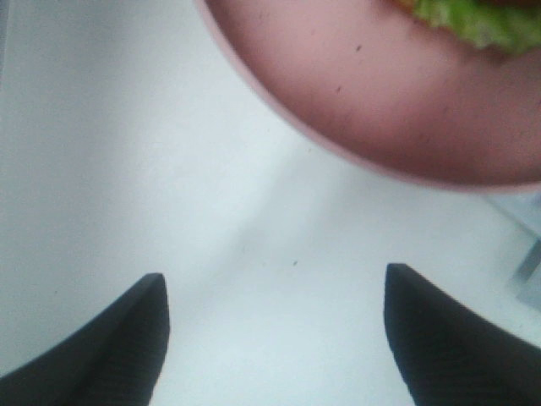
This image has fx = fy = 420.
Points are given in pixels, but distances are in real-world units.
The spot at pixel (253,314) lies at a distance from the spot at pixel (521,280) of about 14.6 cm.
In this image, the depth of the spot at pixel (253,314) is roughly 22.6 cm.
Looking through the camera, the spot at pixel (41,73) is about 20.9 cm away.
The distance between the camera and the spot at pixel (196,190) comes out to 21.7 cm.
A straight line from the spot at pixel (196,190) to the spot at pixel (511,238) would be 16.9 cm long.
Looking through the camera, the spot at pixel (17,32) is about 20.7 cm away.
